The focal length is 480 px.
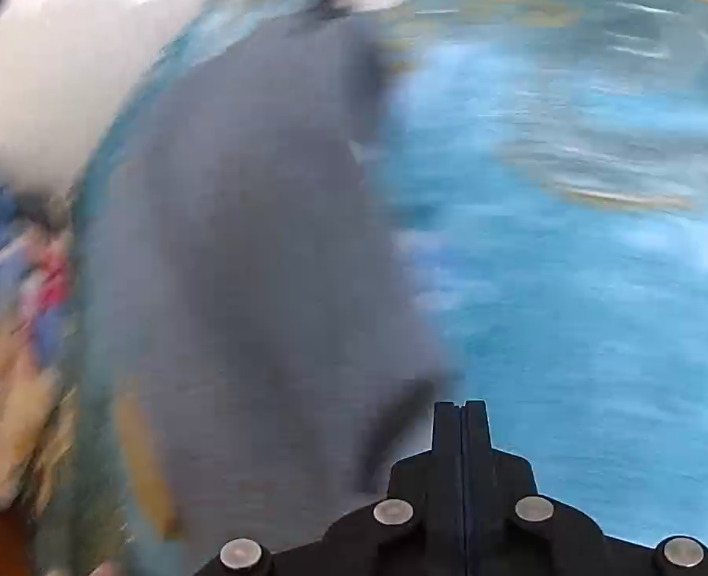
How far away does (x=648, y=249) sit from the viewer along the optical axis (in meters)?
0.190

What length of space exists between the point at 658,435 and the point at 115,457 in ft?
1.880

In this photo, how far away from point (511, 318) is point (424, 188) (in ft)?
0.370

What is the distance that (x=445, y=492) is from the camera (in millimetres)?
85

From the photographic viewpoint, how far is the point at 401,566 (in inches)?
2.75

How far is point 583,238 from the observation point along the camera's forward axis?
216mm

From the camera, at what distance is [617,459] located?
171 mm

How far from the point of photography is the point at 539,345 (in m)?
0.216

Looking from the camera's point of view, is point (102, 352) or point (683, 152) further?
point (102, 352)

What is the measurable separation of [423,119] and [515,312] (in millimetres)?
169

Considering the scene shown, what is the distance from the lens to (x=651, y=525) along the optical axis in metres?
0.151

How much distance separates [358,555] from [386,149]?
1.026 ft

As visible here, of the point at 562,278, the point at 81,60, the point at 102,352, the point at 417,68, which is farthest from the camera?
the point at 81,60

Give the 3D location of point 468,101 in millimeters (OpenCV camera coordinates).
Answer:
(74, -128, 304)

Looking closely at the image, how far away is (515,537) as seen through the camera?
7.0 cm

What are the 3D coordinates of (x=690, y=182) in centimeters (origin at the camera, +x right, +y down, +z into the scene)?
(15.6, -5.2, 18.3)

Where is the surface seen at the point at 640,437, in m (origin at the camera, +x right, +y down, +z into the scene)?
(0.117, 0.063, 0.168)

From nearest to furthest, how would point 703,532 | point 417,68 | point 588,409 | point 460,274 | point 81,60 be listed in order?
1. point 703,532
2. point 588,409
3. point 460,274
4. point 417,68
5. point 81,60

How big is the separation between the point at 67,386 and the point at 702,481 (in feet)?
2.925

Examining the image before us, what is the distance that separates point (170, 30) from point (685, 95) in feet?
4.988

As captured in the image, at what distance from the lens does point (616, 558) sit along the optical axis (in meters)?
0.061

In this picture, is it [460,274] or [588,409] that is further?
[460,274]

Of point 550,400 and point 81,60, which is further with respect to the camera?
point 81,60
